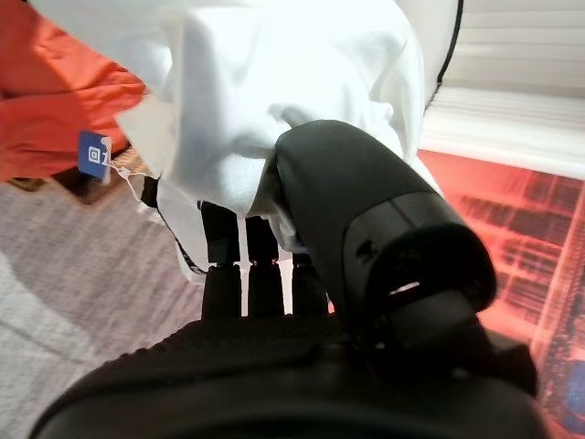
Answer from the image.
### Between the point at <122, 83> and the point at <99, 78>, how far is it (cm)?
3.2 centimetres

### How much distance separates the camera from the point at <121, 107> (cm)?
47.0 centimetres

### Compute the depth of the point at <122, 83> in camera coordinates. Measure in cm.
45.9 centimetres

### The point at <121, 107> and the point at <74, 139>: distance (cm)?
8.9 centimetres

### Give the depth of the point at <447, 337> relative to the camera. Measure in cm.
5.2 centimetres

### What is the distance between the point at <111, 102> and the point at <447, 337>, measured point to point (cm)?
55.7 centimetres

